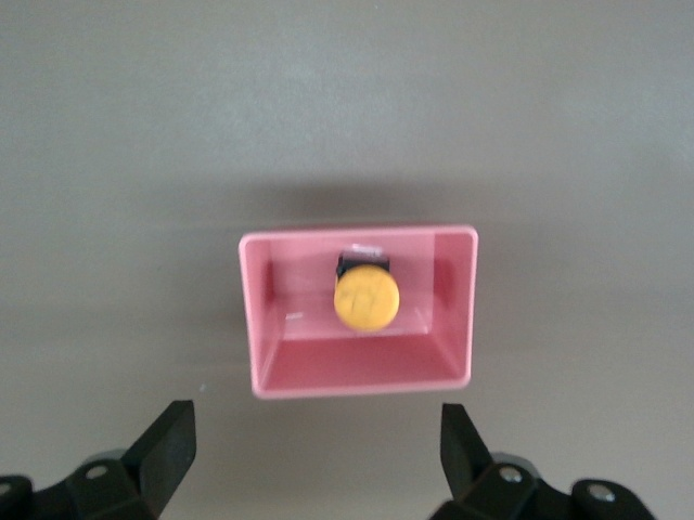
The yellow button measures 38 millimetres across.
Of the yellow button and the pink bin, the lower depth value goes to the yellow button.
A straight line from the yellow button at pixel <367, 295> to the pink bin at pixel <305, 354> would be 99 millimetres long.
